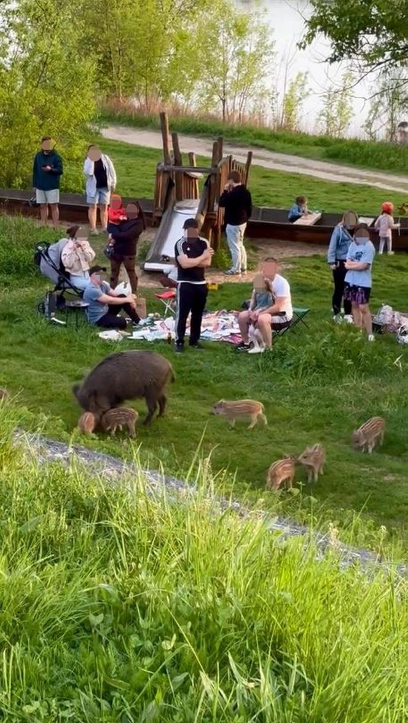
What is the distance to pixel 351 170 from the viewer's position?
91.4 feet

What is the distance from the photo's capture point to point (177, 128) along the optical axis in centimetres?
3216

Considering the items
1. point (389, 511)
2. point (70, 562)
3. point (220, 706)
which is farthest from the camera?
point (389, 511)

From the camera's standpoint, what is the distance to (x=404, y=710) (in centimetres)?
397

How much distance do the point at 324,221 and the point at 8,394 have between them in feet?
37.5

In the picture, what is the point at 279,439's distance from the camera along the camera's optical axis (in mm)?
10312

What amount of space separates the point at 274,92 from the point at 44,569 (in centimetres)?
3433

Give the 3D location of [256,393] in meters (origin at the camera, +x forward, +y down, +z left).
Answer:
(11.55, 0.36, -0.60)

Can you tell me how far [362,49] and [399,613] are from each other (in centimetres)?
1432

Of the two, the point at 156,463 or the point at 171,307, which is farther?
the point at 171,307

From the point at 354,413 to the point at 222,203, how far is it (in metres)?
6.58

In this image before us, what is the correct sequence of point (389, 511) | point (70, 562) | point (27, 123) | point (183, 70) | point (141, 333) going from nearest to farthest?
point (70, 562) → point (389, 511) → point (141, 333) → point (27, 123) → point (183, 70)

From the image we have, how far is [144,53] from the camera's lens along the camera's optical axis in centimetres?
3662

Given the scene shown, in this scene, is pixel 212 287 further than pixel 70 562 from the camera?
Yes

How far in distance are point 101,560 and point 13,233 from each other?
12.6 meters

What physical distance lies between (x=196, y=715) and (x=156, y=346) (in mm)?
9472

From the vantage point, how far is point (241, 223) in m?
16.6

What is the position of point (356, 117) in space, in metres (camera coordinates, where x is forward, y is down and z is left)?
(38.44, -9.25, -5.78)

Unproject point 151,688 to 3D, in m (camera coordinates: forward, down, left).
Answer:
(4.04, 1.30, 0.21)

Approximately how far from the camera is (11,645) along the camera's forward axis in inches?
169

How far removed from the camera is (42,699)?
4.00 m

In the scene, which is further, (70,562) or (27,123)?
(27,123)

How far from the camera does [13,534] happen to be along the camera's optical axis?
522cm
